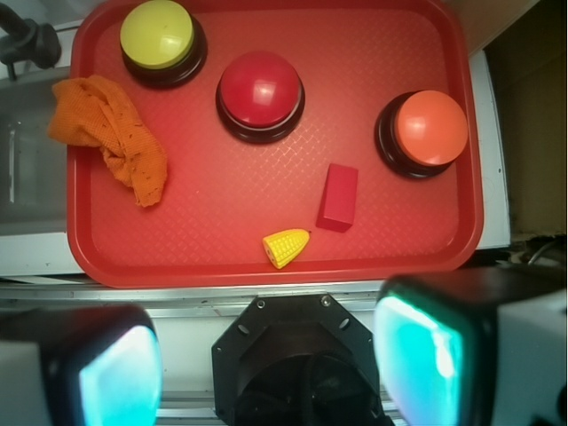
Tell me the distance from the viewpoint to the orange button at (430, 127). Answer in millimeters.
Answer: Close to 270 millimeters.
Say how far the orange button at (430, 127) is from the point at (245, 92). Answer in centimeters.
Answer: ~17.8 centimeters
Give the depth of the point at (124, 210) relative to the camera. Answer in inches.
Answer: Its depth is about 11.5 inches.
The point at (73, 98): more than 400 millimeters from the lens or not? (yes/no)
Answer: no
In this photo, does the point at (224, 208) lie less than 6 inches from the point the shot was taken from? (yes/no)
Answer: no
